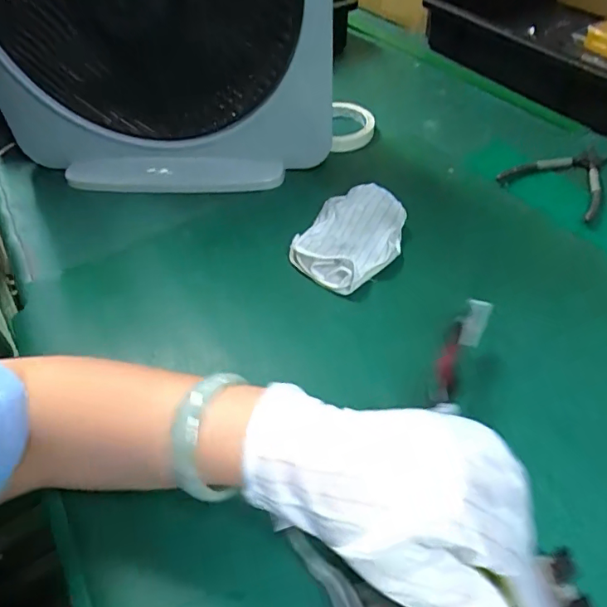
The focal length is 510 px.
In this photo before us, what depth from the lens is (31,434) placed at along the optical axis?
0.297m

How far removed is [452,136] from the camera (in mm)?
632

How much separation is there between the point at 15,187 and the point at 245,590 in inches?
20.22

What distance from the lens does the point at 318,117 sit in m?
0.539

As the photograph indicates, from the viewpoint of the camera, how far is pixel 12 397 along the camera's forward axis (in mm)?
284

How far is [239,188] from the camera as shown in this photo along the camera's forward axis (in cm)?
57.2

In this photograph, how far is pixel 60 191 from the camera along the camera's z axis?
0.573 meters

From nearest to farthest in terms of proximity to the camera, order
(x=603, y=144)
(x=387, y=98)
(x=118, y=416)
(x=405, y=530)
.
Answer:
(x=405, y=530) < (x=118, y=416) < (x=603, y=144) < (x=387, y=98)

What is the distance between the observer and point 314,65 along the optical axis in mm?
486

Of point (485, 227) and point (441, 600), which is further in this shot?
point (485, 227)

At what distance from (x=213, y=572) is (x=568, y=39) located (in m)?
0.906

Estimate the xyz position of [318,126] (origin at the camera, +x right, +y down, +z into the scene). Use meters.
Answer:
(0.017, -0.195, 0.550)

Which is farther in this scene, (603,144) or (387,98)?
(387,98)

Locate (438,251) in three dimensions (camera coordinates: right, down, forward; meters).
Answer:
(0.135, -0.052, 0.508)

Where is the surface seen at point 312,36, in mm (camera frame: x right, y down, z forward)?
(8, -253, 470)

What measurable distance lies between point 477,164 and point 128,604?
1.773ft

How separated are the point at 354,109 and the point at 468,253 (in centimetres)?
27.5

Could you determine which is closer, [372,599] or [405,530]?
[405,530]

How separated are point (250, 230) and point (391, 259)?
15.1cm

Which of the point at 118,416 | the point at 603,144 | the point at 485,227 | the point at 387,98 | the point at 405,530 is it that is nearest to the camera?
the point at 405,530

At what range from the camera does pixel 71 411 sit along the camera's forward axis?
301 millimetres

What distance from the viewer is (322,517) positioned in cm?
24.2

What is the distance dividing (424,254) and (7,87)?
1.496 ft
